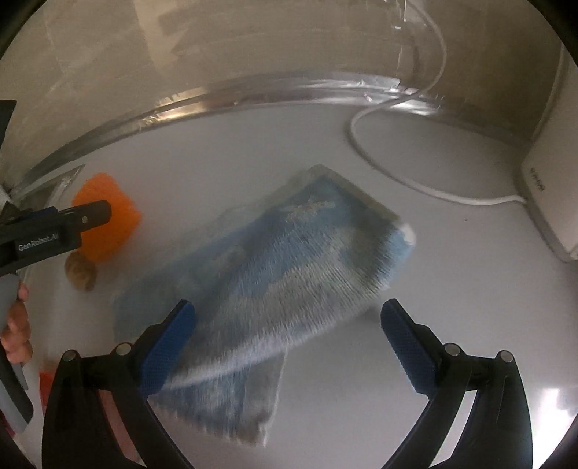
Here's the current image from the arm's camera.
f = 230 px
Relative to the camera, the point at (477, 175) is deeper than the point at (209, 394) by 7.2 centimeters.
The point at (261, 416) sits 8.8 centimeters from the camera.
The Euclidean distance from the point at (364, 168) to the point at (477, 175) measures 13.2 centimeters.
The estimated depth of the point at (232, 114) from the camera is 24.1 centimeters.
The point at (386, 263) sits 10.1 centimeters from the camera.
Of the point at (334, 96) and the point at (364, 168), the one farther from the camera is the point at (334, 96).
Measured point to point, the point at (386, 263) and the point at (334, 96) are 21.8 centimeters apart.
